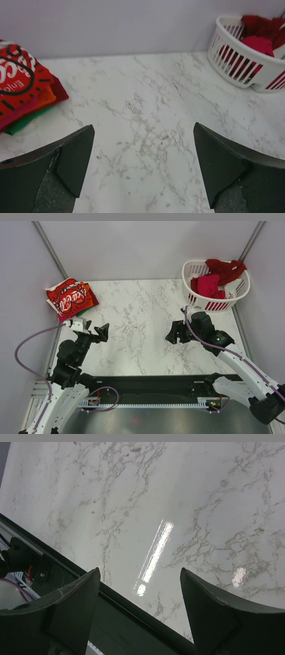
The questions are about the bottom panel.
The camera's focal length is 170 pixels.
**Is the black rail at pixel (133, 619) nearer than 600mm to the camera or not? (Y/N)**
Y

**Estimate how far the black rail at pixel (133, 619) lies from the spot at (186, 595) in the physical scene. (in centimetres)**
It's about 27.2cm.

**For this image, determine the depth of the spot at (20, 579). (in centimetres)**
Close to 53.8cm.

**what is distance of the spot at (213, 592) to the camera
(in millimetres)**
About 92mm from the camera.

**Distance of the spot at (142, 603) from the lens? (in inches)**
Depth: 14.2in.

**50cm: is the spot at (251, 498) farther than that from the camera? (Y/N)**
N

